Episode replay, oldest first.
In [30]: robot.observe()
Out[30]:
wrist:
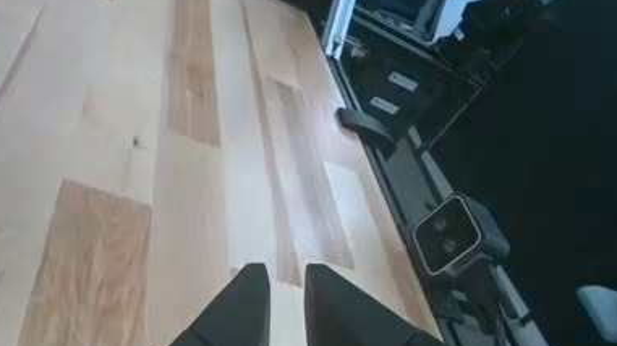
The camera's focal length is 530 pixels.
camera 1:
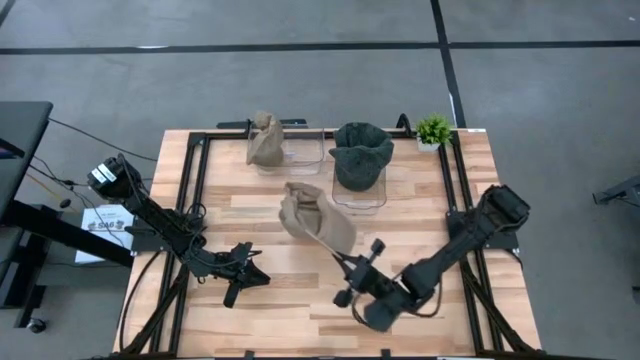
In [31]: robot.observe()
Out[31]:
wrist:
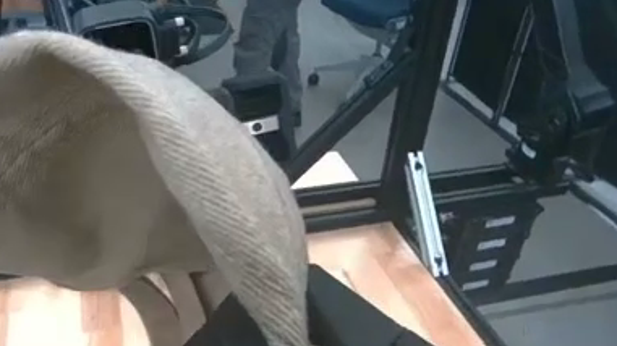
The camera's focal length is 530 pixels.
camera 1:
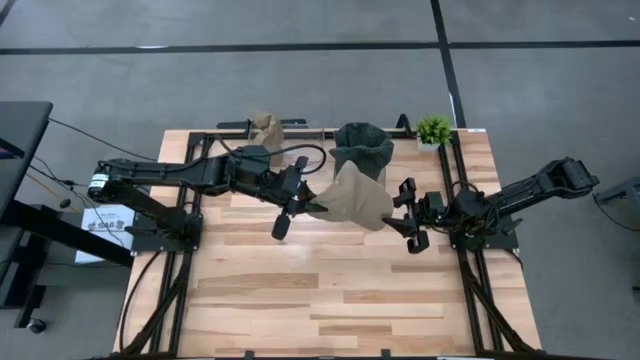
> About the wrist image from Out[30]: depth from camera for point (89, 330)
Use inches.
7.6
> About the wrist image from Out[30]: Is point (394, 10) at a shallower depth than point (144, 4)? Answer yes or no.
no
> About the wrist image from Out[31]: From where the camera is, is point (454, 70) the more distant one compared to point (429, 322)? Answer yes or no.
yes
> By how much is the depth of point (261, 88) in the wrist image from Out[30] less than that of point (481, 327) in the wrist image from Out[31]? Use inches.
5.4
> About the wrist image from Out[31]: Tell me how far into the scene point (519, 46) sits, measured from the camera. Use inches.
114.0
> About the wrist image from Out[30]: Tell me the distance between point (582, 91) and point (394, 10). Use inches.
38.5
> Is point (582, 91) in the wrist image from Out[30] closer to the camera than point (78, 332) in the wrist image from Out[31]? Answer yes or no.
no
